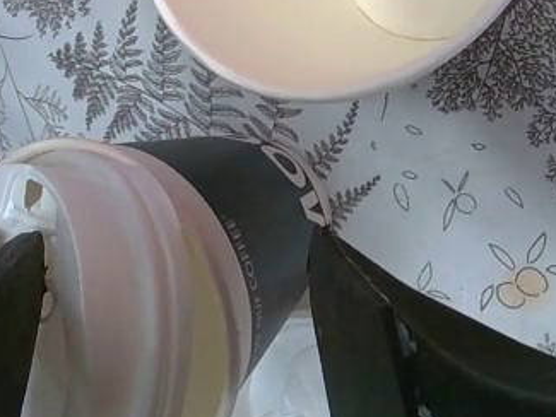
[request] Estimate depth: the point at (259,89).
[reply] 13.5 centimetres.
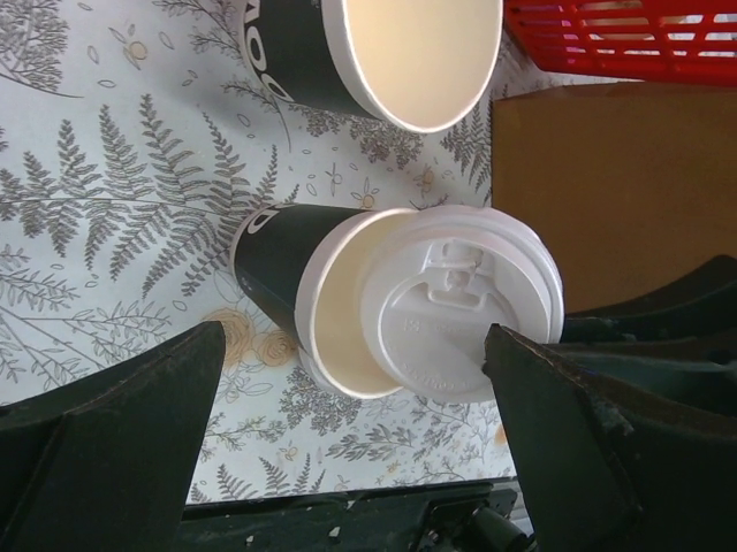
[request] Estimate depth: the point at (413,253).
[reply] 17.2 centimetres.
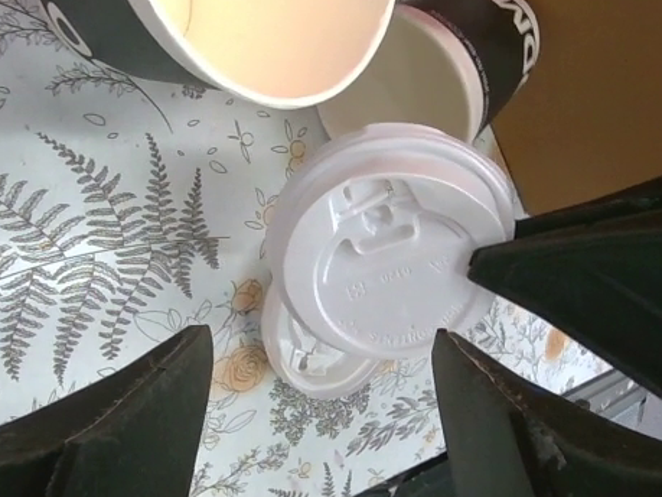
[request] Estimate depth: the point at (133,123).
[reply] 23.7 centimetres.
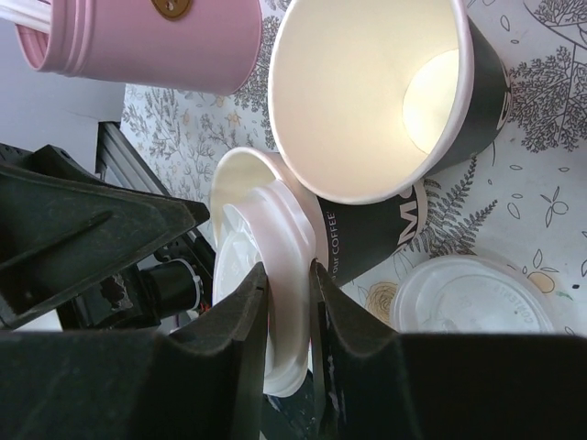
[request] Estimate depth: the point at (206,423).
[reply] 5.6 centimetres.
